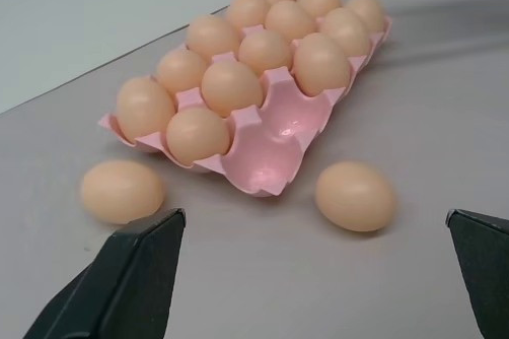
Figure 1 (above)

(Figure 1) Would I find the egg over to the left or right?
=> right
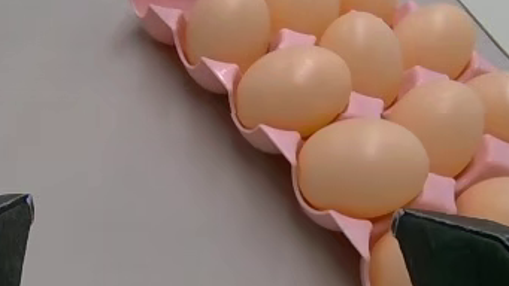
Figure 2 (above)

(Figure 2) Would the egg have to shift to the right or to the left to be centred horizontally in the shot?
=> left
